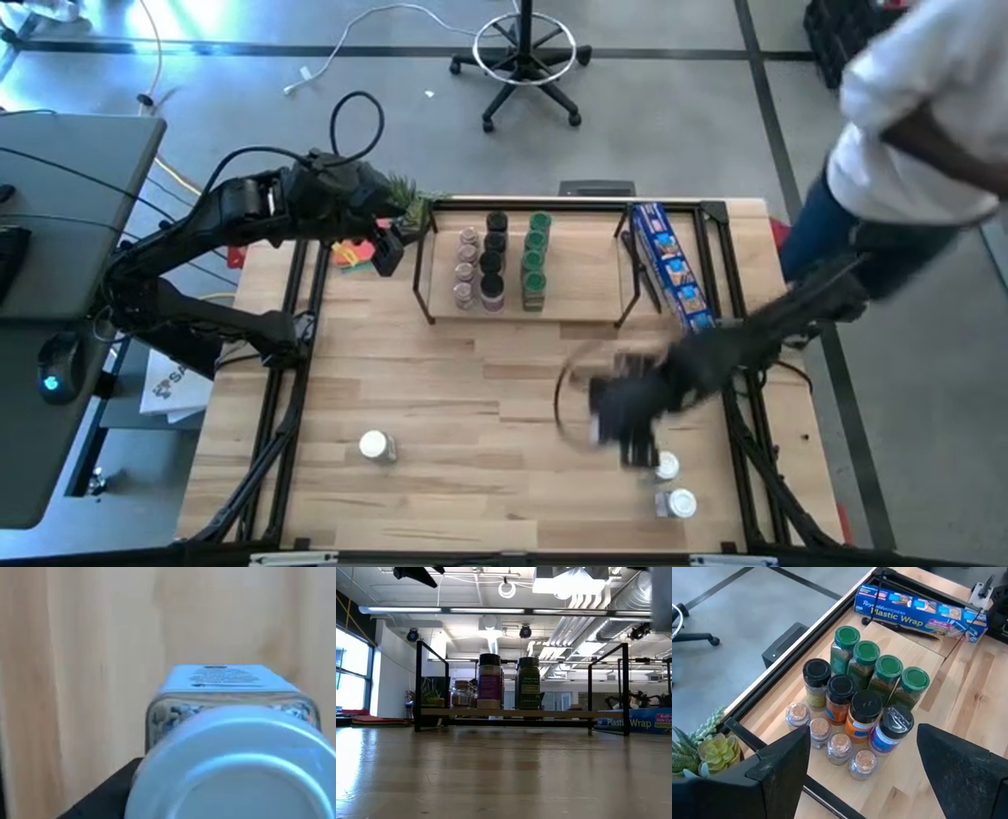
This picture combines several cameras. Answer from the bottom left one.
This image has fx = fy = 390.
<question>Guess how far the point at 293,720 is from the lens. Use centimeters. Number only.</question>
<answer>7.2</answer>
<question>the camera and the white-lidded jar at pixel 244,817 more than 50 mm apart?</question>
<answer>yes</answer>
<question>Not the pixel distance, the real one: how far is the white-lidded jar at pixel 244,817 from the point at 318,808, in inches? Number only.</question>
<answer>0.5</answer>
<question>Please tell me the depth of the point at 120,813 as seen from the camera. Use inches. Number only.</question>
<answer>2.9</answer>
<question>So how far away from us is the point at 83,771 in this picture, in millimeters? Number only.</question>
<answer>304</answer>
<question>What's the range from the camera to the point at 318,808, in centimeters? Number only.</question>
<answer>6.8</answer>
